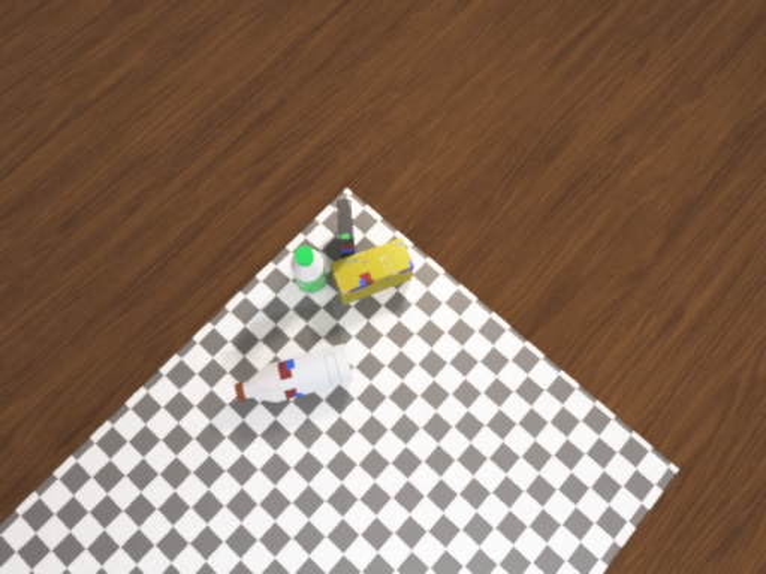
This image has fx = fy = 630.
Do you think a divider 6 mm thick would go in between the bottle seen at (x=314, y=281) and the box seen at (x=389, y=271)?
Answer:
yes
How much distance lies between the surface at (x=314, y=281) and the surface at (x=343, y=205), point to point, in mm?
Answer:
133
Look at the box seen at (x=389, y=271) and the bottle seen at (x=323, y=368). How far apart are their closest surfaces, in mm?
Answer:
75
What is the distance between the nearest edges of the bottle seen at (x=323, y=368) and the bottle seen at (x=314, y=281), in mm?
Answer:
104
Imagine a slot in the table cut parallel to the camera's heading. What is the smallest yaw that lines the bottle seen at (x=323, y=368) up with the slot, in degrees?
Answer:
72
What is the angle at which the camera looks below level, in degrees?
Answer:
73
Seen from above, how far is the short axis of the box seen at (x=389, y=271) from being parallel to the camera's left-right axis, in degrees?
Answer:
66
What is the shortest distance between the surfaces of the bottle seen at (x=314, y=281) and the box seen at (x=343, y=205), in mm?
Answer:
34
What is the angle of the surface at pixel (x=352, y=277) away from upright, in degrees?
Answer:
90
